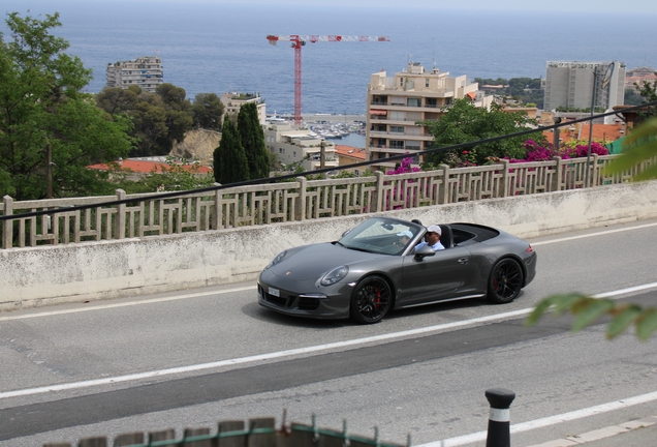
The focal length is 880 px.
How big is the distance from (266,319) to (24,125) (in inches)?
1055

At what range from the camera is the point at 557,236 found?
17.8 meters

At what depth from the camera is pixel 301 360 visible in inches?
399

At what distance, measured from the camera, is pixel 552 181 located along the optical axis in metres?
18.3

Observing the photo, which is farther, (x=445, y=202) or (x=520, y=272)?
(x=445, y=202)

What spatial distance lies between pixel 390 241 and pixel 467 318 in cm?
150

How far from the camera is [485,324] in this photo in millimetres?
11883

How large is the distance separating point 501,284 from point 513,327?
1.30m

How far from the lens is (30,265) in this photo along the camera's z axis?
1209cm

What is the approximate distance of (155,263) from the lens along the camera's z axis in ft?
43.2

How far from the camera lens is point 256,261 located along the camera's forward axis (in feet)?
46.4

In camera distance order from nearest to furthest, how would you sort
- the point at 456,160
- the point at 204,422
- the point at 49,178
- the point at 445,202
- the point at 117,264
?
the point at 204,422
the point at 117,264
the point at 445,202
the point at 456,160
the point at 49,178

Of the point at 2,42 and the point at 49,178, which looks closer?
the point at 49,178

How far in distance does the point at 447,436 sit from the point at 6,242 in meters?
7.15

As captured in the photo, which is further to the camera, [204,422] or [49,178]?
[49,178]

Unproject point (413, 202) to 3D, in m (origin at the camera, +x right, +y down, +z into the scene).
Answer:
(1.59, -0.40, 16.45)

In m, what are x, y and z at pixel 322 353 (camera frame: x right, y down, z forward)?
(-0.07, 1.54, 10.45)

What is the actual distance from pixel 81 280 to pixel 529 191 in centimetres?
958

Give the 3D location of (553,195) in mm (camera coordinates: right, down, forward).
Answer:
(4551, -575, 17812)

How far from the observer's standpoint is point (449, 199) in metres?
17.0

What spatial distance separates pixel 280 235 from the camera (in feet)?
47.2

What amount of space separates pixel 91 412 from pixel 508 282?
6.83 metres

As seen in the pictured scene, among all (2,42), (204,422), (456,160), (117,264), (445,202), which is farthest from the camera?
(2,42)
